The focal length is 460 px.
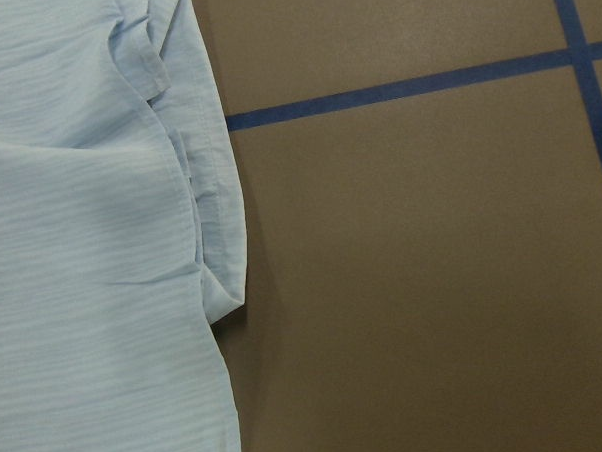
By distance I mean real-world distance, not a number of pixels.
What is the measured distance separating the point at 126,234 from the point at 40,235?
5.4 cm

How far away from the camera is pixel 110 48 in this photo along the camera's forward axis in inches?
11.57

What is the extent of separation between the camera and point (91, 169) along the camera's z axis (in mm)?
272

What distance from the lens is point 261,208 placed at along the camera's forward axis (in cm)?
25.6

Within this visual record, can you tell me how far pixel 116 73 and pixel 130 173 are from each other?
7.0cm

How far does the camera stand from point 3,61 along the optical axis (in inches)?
12.13

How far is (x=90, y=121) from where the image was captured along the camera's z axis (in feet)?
0.931

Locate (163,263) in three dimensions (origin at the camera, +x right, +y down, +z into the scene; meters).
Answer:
(-0.074, 0.020, 0.251)

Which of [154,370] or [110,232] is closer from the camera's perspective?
[154,370]

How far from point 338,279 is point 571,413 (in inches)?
4.90

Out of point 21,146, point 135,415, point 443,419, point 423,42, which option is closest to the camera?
point 443,419

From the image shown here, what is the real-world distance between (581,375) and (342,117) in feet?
0.577

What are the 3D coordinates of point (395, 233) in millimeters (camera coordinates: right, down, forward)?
(49, 4, 241)

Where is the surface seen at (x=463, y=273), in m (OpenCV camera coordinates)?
(0.082, 0.024, 0.231)

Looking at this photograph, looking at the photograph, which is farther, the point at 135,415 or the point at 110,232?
the point at 110,232

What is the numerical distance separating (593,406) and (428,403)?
7.4 centimetres

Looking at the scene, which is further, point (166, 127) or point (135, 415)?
point (166, 127)

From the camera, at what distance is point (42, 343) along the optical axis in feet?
0.839

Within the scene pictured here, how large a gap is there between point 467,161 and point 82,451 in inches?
9.94

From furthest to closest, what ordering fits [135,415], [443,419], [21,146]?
[21,146], [135,415], [443,419]

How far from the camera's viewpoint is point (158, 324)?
245mm

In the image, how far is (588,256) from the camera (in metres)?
0.223

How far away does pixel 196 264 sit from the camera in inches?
9.71
